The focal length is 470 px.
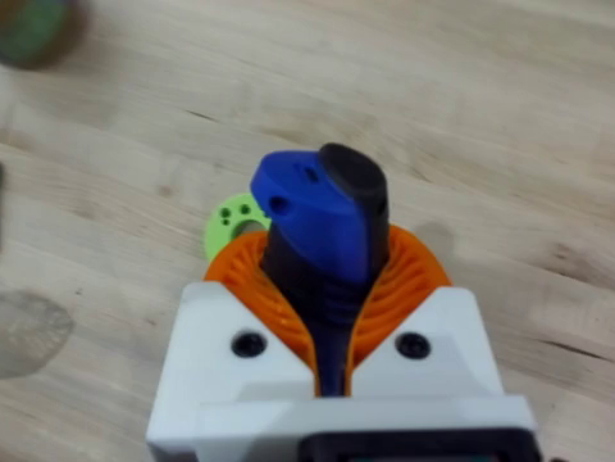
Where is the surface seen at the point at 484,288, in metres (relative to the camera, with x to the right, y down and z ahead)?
(0.159, 0.051, 0.416)

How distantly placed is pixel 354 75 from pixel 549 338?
30.1cm

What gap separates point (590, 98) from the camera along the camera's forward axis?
420mm

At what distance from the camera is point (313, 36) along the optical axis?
18.61 inches

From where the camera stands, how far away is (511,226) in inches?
16.49

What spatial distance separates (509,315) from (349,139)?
21.8cm

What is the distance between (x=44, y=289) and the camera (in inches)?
19.28

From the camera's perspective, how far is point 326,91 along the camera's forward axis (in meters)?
0.464

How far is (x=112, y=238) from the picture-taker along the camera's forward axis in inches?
19.04

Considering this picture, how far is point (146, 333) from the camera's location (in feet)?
1.526

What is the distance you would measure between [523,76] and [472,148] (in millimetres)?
83

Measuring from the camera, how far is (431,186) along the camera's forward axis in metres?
0.435

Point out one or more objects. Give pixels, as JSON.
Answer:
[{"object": "blue screwdriver", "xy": [319, 225]}]

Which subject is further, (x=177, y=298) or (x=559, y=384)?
(x=177, y=298)

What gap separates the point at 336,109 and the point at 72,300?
32.9 cm

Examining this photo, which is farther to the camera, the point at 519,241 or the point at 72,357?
the point at 72,357

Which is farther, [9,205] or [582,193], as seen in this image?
[9,205]

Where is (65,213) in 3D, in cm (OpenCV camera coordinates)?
(-25.3, -1.8, 49.6)
